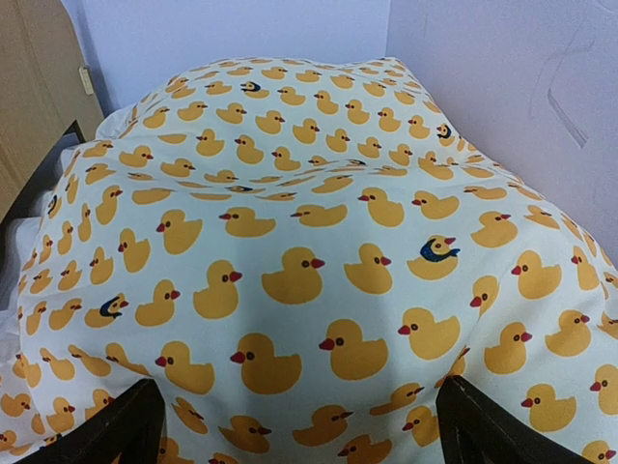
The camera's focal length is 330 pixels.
[request] How much must you move, and which ways, to put your fingers on the scalloped headboard at 43,99 in m? No need to be exact. Number only. Count right and up and forward as positive.
[reply] -0.26, +0.10, +0.23
